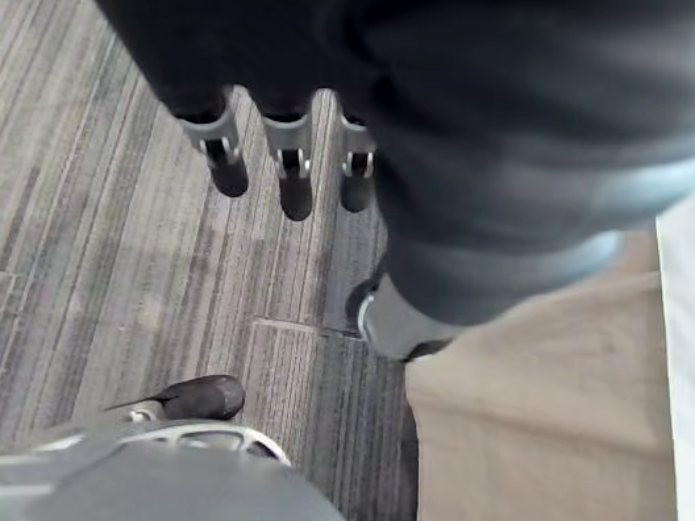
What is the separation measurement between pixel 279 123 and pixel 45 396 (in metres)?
0.514

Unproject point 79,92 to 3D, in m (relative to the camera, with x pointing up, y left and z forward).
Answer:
(0.244, 0.390, 0.571)

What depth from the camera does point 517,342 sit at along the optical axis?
0.327m

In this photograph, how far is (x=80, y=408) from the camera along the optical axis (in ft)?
1.546

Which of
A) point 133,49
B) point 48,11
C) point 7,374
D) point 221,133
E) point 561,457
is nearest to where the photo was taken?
point 133,49

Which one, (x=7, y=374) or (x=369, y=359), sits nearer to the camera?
(x=7, y=374)

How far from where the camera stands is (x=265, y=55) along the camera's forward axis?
62 mm

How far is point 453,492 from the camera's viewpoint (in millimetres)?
358

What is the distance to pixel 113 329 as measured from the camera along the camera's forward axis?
19.91 inches

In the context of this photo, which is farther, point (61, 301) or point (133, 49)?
point (61, 301)

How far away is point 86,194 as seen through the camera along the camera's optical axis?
538mm

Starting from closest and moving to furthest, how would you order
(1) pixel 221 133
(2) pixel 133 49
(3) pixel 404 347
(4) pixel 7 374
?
(2) pixel 133 49
(3) pixel 404 347
(1) pixel 221 133
(4) pixel 7 374

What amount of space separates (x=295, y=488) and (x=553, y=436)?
0.707ft

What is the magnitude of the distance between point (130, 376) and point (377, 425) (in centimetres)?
34.5

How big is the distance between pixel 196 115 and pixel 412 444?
59.3cm

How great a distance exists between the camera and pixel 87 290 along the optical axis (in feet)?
1.665

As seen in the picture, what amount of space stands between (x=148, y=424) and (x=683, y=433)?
0.911 feet

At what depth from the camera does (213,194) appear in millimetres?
599

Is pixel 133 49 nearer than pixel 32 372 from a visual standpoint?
Yes

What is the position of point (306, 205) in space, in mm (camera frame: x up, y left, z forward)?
(29, 23, 214)

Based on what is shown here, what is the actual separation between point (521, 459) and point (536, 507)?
3.1cm

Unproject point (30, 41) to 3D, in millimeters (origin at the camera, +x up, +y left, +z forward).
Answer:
(319, 461, 566)

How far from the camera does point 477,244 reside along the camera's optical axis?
0.064 meters
